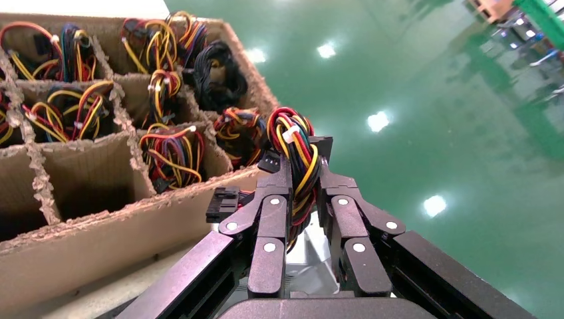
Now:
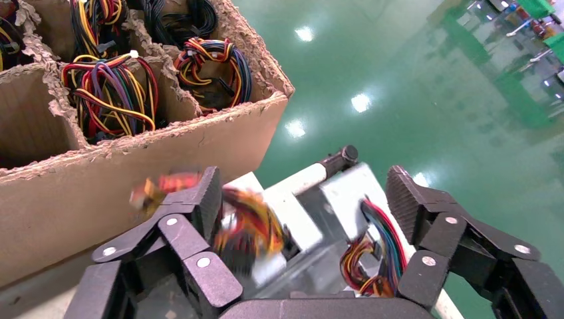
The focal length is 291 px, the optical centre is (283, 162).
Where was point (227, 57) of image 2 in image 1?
[254, 125]
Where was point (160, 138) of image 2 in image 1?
[203, 191]
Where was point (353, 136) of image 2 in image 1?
[365, 160]
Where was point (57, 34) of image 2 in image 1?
[131, 100]
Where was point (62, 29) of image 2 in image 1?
[135, 96]
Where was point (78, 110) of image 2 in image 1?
[148, 164]
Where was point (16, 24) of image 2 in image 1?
[110, 99]
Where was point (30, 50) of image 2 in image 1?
[119, 120]
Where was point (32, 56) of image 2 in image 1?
[121, 126]
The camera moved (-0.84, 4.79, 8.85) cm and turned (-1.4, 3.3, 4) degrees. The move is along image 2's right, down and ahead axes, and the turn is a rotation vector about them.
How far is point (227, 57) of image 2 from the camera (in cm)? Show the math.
Match in image 1: (254, 125)
Lens distortion: small
Corrected for the turn = (254, 125) rotated by (1.4, -3.3, -4) degrees = (234, 120)
Shift in y = 120 − 57 = 63 px
Pixels from centre = 120 − 162 = -42 px
Depth = (focal length × move down − pixels from centre × move ahead) ÷ shift = (291 × 4.79 − (-42) × 8.85) ÷ 63 = (1393.89 − (-371.7)) ÷ 63 = 1765.59 ÷ 63 = 28.0 cm
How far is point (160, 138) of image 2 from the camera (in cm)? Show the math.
Match in image 1: (203, 191)
Lens distortion: small
Corrected for the turn = (203, 191) rotated by (1.4, -3.3, -4) degrees = (187, 190)
Shift in y = 190 − 138 = 52 px
Pixels from centre = 190 − 162 = 28 px
Depth = (focal length × move down − pixels from centre × move ahead) ÷ shift = (291 × 4.79 − 28 × 8.85) ÷ 52 = (1393.89 − 247.8) ÷ 52 = 1146.09 ÷ 52 = 22.0 cm
